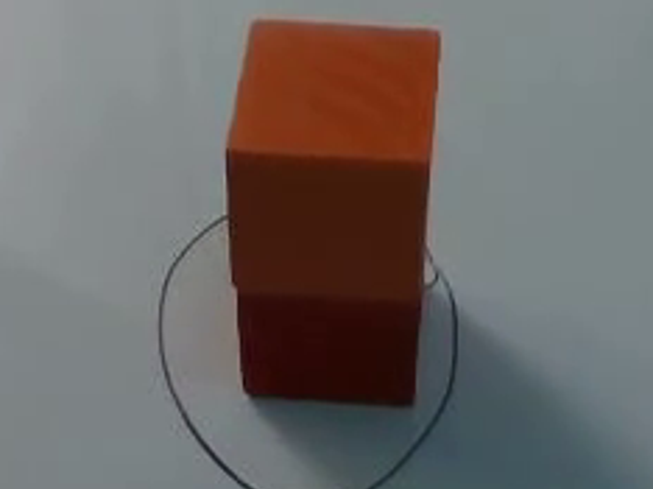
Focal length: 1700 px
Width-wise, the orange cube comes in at 4.8 cm.
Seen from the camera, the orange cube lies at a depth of 39.7 cm.
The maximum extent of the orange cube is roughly 6.7 cm.
